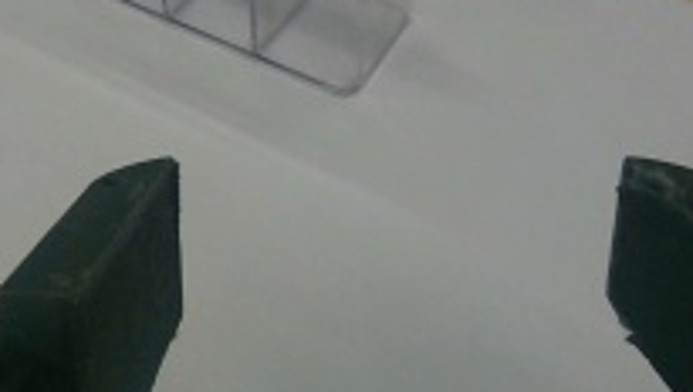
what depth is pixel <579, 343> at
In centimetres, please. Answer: 22.6
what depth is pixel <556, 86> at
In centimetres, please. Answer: 28.9
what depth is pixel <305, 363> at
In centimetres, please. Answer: 21.4
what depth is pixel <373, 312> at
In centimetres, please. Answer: 22.5
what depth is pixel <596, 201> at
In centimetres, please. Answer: 25.8
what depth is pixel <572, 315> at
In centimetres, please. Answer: 23.1
